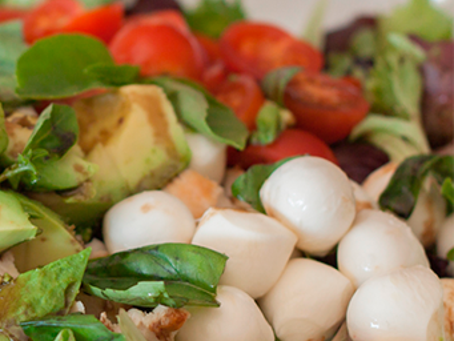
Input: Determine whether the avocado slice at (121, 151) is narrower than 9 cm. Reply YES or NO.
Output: YES
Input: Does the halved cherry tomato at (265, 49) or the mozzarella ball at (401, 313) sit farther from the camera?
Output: the halved cherry tomato
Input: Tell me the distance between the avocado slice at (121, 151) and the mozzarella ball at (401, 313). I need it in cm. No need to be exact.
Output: around 8 cm
